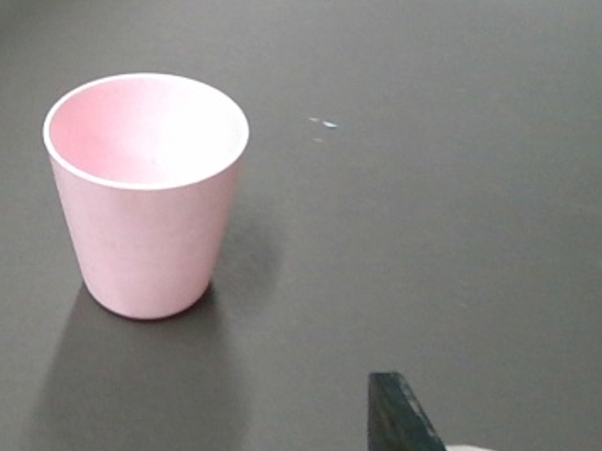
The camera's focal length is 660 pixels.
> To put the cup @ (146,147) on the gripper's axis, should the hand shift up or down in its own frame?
up
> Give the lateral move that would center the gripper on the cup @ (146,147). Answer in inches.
left by 0.9 inches
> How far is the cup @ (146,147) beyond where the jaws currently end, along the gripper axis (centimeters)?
12.9 centimeters
